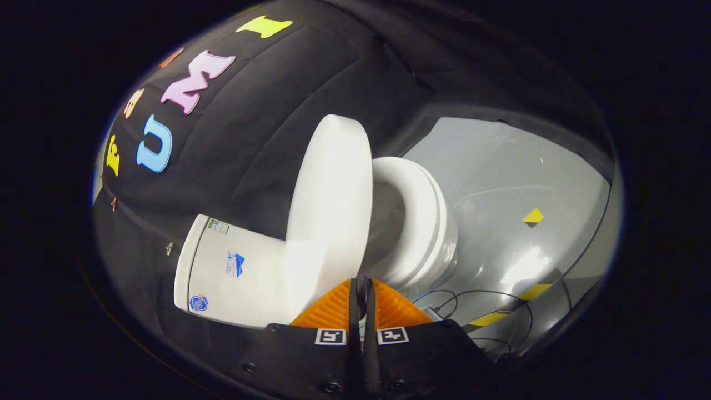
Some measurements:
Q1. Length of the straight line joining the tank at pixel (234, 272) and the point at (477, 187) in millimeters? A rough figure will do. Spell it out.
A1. Seven hundred forty-eight millimetres

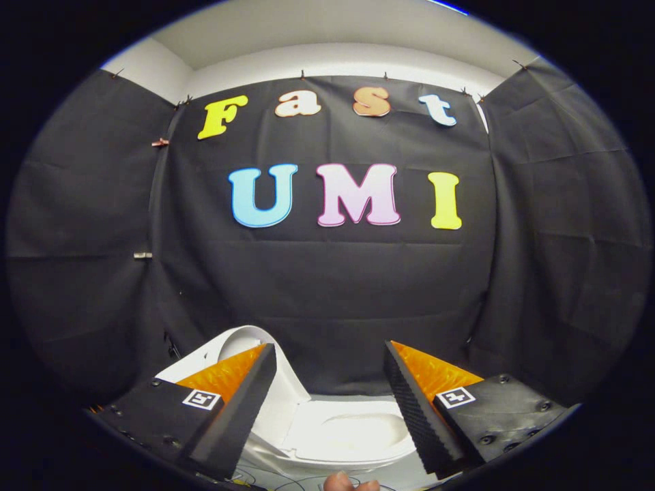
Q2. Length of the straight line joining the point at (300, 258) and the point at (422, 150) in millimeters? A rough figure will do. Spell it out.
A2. Eight hundred two millimetres

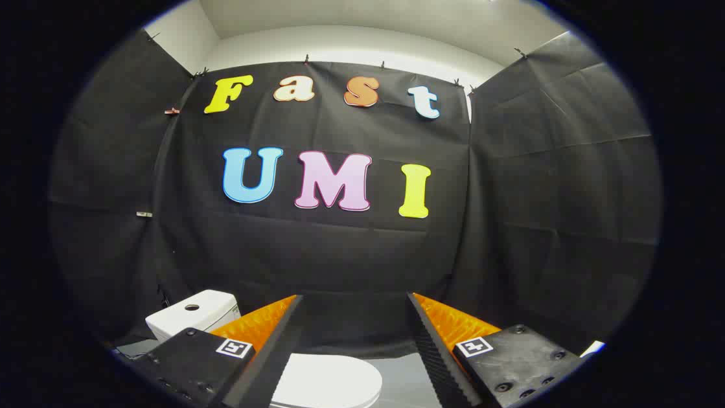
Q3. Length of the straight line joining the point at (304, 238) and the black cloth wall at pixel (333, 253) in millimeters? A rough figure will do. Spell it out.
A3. One hundred fifty-three millimetres

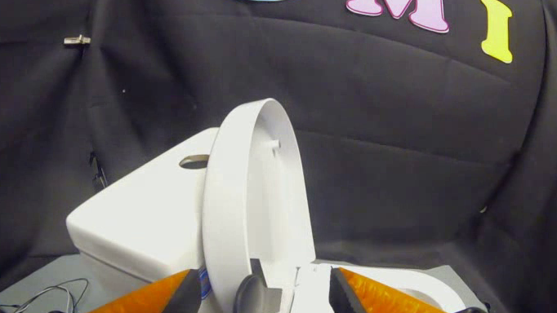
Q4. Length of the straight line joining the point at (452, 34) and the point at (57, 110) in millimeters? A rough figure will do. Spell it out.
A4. One thousand three hundred ninety-eight millimetres

